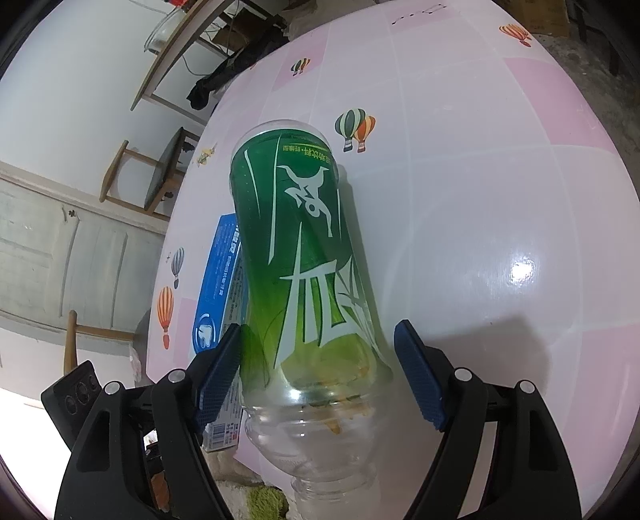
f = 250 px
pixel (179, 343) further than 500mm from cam No.
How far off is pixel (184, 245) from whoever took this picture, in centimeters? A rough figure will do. 32
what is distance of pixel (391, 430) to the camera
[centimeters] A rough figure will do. 10
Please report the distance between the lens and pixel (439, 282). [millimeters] 111
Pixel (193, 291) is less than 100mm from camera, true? No.
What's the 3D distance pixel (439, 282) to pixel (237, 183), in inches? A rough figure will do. 5
